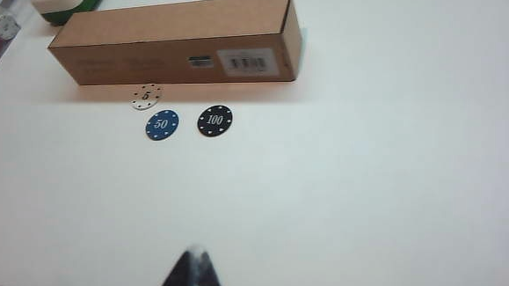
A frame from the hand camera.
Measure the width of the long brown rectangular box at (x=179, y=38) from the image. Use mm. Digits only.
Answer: 91
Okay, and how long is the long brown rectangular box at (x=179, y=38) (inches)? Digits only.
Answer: 11.7
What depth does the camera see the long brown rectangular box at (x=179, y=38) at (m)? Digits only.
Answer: 0.413
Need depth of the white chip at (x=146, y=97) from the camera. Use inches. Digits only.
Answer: 18.5
